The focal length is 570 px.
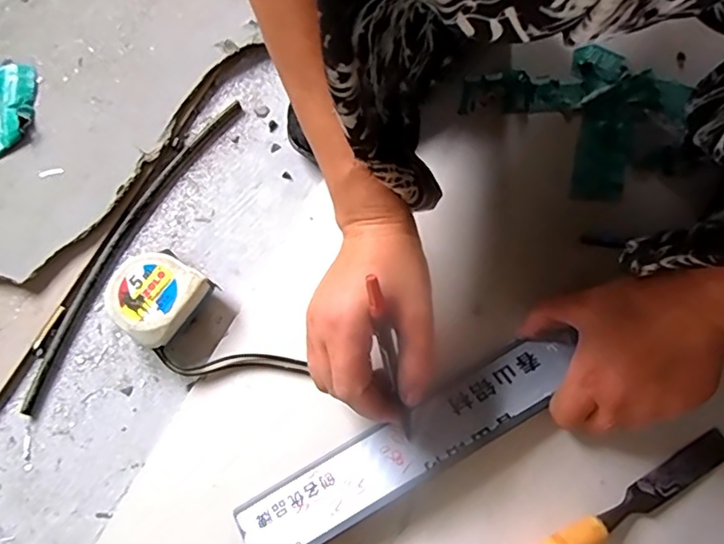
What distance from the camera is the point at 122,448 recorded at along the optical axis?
41.8 cm

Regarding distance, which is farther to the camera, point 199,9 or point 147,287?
point 199,9

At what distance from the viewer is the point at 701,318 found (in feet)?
1.131

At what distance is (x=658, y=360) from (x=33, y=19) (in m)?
0.622

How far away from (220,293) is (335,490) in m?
0.178

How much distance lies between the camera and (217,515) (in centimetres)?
39.7

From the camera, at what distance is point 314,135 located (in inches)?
14.26

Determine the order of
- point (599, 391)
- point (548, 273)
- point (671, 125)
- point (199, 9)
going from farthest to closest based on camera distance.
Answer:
point (199, 9)
point (671, 125)
point (548, 273)
point (599, 391)

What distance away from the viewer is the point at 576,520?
0.385 meters

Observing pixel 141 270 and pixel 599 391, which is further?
pixel 141 270

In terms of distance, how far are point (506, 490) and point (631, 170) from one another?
28.1cm

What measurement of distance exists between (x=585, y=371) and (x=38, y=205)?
44.7cm

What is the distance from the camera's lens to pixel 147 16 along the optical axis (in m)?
0.558

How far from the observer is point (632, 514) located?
390 millimetres

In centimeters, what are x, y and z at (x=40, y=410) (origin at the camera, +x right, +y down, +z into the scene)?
(-24.8, 10.6, 42.9)

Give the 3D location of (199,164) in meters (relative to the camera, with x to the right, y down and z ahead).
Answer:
(-0.144, -0.095, 0.508)

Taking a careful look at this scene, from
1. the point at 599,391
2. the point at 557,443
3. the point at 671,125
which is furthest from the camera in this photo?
the point at 671,125

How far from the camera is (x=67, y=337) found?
0.447 metres

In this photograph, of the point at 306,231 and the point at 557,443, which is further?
the point at 306,231

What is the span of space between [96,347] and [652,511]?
1.404 ft

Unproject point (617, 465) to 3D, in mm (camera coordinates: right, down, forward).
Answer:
(178, 135, 399)

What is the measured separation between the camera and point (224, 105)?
0.532m

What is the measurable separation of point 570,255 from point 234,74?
340 mm
